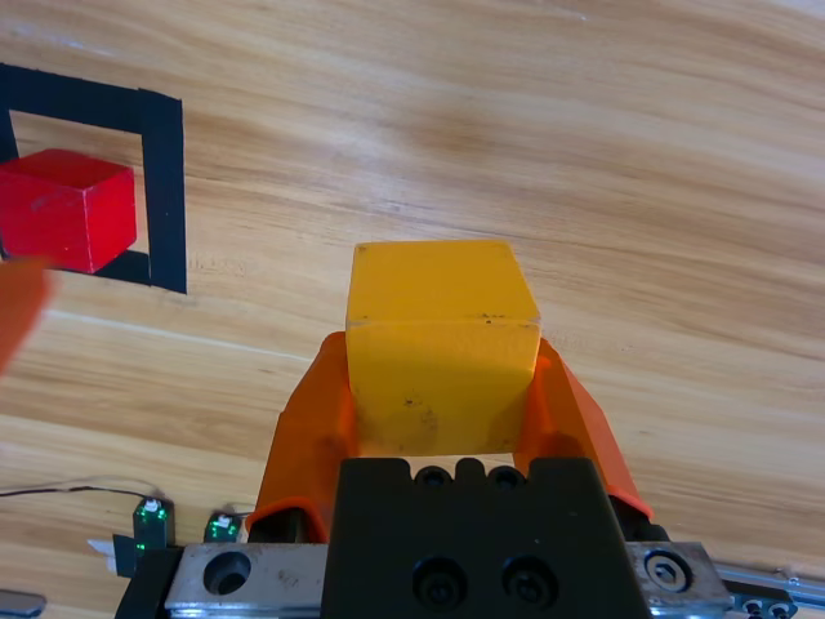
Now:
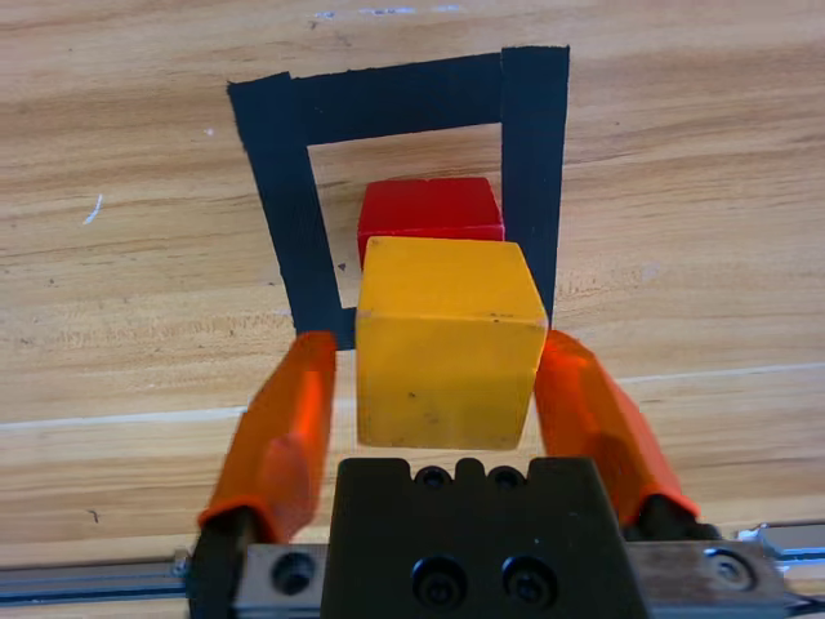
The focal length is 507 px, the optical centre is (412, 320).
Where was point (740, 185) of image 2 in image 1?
[302, 222]
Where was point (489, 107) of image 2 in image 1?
[132, 122]
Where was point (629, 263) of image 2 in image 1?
[236, 257]
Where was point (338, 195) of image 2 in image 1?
[31, 150]
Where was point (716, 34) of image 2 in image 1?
[271, 120]
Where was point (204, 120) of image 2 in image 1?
out of view
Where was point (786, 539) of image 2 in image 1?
hidden
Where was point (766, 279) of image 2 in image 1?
[331, 295]
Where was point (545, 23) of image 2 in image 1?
[165, 81]
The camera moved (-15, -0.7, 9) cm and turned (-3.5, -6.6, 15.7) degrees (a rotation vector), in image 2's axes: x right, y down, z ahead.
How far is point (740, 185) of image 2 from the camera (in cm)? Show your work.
Match in image 1: (302, 222)
Lens distortion: small
Corrected for the turn = (302, 222) rotated by (3.5, 6.6, -15.7) degrees = (334, 218)
Disparity in x = 334 - 740 = -406 px
Pixels from centre = 334 - 412 = -78 px
Depth = (focal length · move right - pixels from centre · move ahead) / disparity = (507 · (-15) - (-78) · 9) / (-406) = (-7605 - (-702)) / (-406) = -6903 / (-406) = 17.0 cm
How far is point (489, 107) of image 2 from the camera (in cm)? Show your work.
Match in image 1: (132, 122)
Lens distortion: small
Corrected for the turn = (132, 122) rotated by (3.5, 6.6, -15.7) degrees = (154, 172)
Disparity in x = 154 - 489 = -335 px
Pixels from centre = 154 - 412 = -258 px
Depth = (focal length · move right - pixels from centre · move ahead) / disparity = (507 · (-15) - (-258) · 9) / (-335) = (-7605 - (-2322)) / (-335) = -5283 / (-335) = 15.8 cm
